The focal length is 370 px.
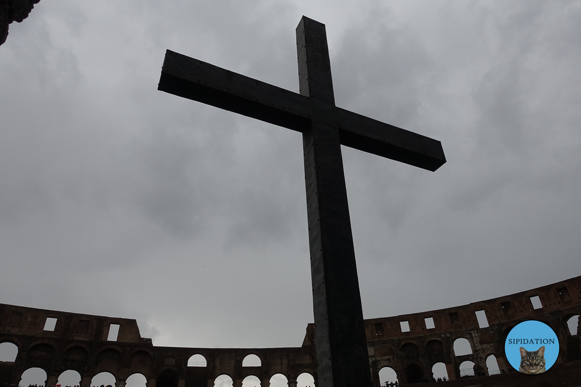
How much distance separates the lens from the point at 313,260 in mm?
3105

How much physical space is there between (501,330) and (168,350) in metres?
26.8

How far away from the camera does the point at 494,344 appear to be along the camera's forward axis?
29.3m

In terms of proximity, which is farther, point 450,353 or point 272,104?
point 450,353

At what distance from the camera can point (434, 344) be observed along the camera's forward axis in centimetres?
3198

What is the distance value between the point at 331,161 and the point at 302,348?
32391 mm

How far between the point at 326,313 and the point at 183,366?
31.8 metres

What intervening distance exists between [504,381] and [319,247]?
2641 cm

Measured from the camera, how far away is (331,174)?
136 inches

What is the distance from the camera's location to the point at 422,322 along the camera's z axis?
3269 centimetres

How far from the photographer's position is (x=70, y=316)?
2884 cm

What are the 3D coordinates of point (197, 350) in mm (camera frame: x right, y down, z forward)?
(-7768, 13162, 31141)

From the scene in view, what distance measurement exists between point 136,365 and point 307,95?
32216 millimetres

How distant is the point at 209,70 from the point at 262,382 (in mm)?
32477

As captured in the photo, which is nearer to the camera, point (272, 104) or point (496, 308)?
point (272, 104)

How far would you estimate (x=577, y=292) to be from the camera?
87.2ft

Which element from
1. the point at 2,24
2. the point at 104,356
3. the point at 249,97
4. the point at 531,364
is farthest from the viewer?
the point at 104,356

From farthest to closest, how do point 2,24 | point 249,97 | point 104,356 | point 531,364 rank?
point 104,356 → point 531,364 → point 249,97 → point 2,24

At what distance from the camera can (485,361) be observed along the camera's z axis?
29.5m

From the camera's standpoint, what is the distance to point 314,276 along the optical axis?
9.83ft

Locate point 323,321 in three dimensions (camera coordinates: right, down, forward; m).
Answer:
(0.24, 0.94, 2.73)

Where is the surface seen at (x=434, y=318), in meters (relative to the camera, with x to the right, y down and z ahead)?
(12.54, 10.93, 32.47)
